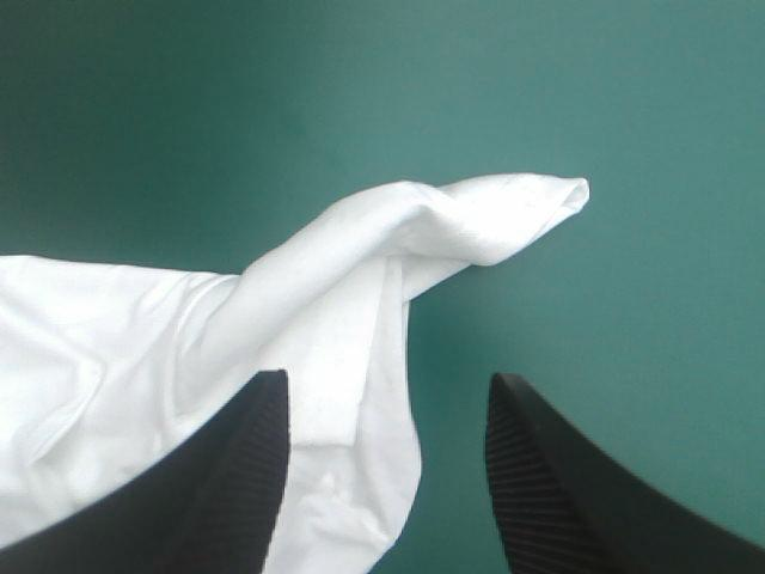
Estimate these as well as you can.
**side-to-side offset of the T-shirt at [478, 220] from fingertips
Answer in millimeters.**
36 mm right

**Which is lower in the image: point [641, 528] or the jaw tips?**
point [641, 528]

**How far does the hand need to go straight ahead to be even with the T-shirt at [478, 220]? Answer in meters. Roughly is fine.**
0.11 m

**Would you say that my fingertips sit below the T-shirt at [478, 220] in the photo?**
yes

